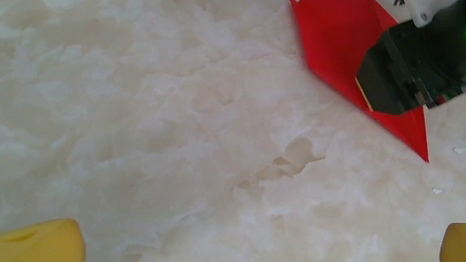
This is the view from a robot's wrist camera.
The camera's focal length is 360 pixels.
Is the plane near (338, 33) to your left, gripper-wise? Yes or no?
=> No.
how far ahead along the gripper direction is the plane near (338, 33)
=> 28.7 cm.
